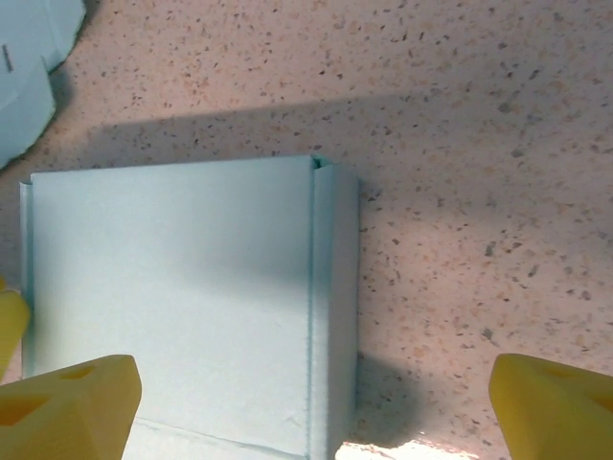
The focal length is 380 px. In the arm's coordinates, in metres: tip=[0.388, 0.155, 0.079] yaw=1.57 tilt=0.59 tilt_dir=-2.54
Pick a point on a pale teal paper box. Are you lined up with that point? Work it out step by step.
Pale teal paper box: pixel (212, 272)
Going straight down, the gripper lands at: (371, 319)
Offset right in the image ~ -0.052 m
Offset up in the image ~ 0.021 m
Image right, in the arm's axes = (cos(yaw), sin(yaw)) = (cos(1.57), sin(1.57)) = (0.001, 1.000)
Image up, in the arm's axes = (-sin(yaw), cos(yaw)) = (-1.000, 0.001)
Move = offset right * image right + offset up * image up = -0.052 * (0.001, 1.000) + 0.021 * (-1.000, 0.001) = (-0.021, -0.052) m
New position = tip + move = (0.388, 0.155) + (-0.021, -0.052) = (0.367, 0.103) m
Length of the move = sqrt((-0.021)**2 + (-0.052)**2) = 0.056 m
Lined up (within 0.02 m)? 0.056 >= 0.02, so no
